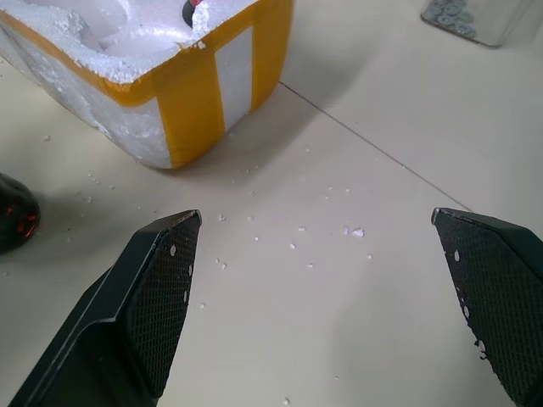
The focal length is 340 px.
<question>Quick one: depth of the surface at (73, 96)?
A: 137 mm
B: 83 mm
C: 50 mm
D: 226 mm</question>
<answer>D</answer>
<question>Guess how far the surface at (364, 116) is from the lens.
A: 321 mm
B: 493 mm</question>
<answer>A</answer>
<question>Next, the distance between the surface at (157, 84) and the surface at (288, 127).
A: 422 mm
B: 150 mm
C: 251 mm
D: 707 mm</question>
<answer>B</answer>
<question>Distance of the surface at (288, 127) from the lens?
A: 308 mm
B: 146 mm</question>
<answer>A</answer>
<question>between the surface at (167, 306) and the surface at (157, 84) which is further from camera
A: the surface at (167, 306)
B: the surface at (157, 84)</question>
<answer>B</answer>
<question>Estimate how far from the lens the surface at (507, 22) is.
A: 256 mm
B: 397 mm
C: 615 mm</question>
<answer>B</answer>
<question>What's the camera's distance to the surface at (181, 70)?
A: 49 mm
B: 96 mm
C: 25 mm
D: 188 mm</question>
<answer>D</answer>
